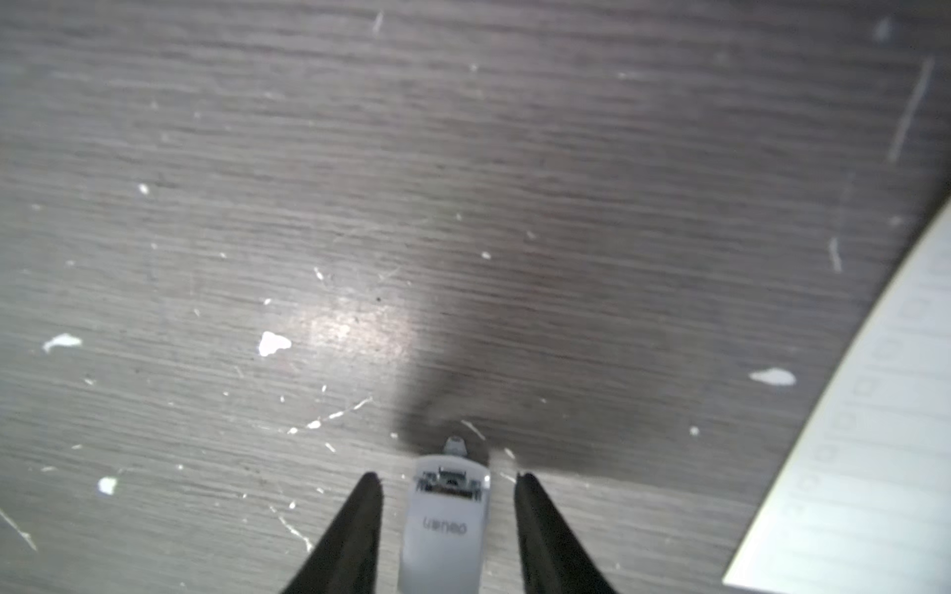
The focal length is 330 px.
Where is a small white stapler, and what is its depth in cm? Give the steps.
Location: (445, 525)
Edges: (406, 512), (488, 521)
Size in the image = √((488 - 406)² + (521 - 512)²) = 82 px
Real size ≈ 2.1 cm
Distance = focal length × real size / size in the image = 330 × 2.1 / 82 = 8.5 cm
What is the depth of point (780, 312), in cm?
7.7
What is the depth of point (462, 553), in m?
0.08
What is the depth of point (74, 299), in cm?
9.9
